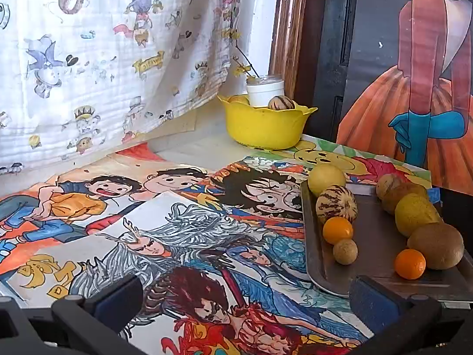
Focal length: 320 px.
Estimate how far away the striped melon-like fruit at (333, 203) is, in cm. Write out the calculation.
True span ≈ 5.0 cm
Edges: (315, 204), (356, 203)
Span in the image = √((356 - 315)² + (204 - 203)²) = 41 px
Distance = focal length × true span / span in the image = 320 × 5.0 / 41 = 39.0 cm
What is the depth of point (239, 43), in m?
0.76
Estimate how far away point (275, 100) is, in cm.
61.8
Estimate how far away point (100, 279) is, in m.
0.23
